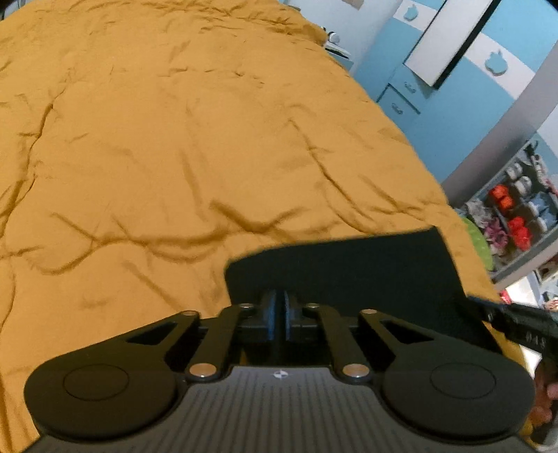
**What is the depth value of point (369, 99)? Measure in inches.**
24.0 inches

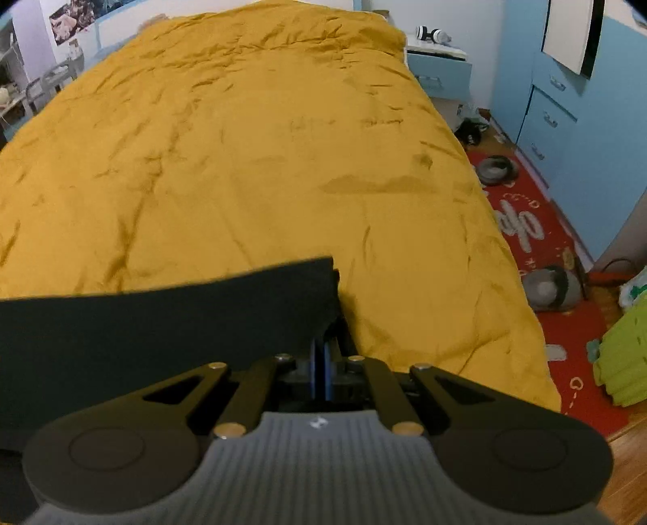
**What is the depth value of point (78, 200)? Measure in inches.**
13.2 inches

